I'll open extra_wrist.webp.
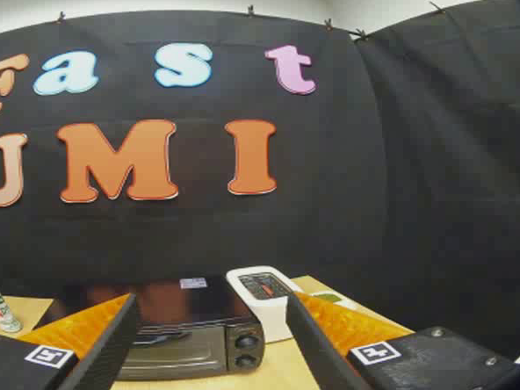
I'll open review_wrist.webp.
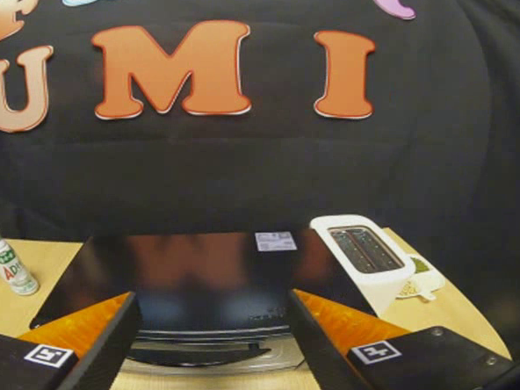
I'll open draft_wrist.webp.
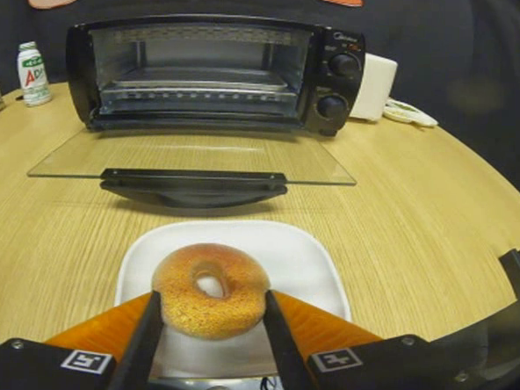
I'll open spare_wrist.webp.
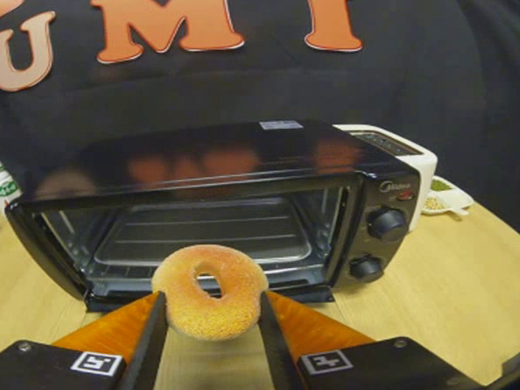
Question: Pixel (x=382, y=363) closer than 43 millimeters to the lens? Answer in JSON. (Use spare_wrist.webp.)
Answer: {"value": false}

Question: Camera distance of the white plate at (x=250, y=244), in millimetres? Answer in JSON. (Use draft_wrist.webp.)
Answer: {"value_mm": 219}

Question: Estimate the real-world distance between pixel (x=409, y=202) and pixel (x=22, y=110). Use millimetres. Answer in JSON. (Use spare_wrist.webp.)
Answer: {"value_mm": 987}

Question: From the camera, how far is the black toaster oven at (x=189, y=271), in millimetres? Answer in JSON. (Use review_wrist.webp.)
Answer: {"value_mm": 316}

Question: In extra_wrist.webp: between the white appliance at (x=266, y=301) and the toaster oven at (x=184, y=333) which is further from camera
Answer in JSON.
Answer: {"value": "white appliance"}

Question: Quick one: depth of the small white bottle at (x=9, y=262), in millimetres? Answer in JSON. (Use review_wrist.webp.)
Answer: {"value_mm": 368}

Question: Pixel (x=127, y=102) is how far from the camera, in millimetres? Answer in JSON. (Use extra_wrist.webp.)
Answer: {"value_mm": 812}

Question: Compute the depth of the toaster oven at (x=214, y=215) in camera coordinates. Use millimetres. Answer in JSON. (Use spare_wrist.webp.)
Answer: {"value_mm": 397}

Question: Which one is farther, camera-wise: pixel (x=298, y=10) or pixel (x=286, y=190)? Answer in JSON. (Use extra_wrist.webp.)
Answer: {"value": "pixel (x=298, y=10)"}

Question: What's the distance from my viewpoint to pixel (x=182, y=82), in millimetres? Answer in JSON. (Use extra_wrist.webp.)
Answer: {"value_mm": 868}

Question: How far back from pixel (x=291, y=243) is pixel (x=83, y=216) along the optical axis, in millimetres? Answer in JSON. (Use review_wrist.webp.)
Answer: {"value_mm": 350}

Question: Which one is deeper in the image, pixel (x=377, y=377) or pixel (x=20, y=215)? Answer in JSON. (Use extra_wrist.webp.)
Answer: {"value": "pixel (x=20, y=215)"}

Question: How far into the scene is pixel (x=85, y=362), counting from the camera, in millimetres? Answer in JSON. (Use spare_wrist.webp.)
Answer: {"value_mm": 65}

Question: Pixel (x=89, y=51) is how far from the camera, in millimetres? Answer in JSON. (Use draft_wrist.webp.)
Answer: {"value_mm": 252}

